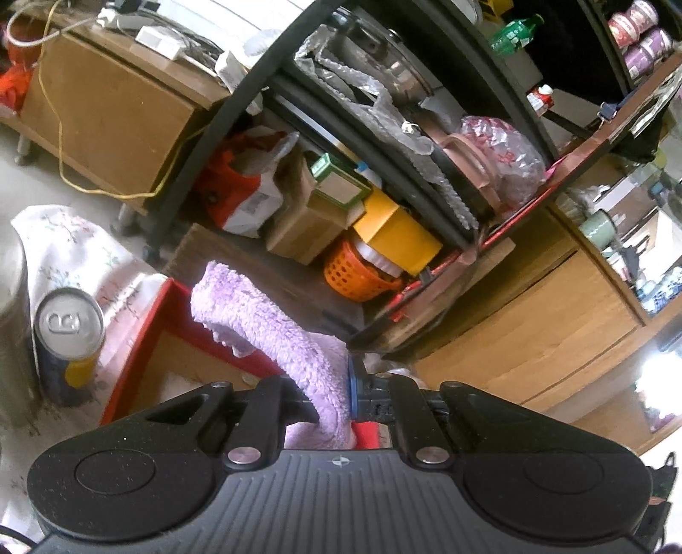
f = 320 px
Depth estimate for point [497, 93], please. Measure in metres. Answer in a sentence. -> Point [497, 93] sits 0.431 metres from the camera.
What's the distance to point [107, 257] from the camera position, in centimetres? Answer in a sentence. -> Looking through the camera, point [107, 257] is about 29.4 centimetres away.
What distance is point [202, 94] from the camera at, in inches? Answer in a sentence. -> Point [202, 94] appears at a camera distance of 16.7 inches.
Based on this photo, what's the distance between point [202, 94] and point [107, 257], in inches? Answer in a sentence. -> The direct distance between point [202, 94] and point [107, 257] works out to 12.5 inches.
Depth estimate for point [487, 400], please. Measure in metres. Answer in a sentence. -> In this image, the depth of point [487, 400] is roughly 0.079 metres.
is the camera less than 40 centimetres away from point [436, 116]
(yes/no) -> No
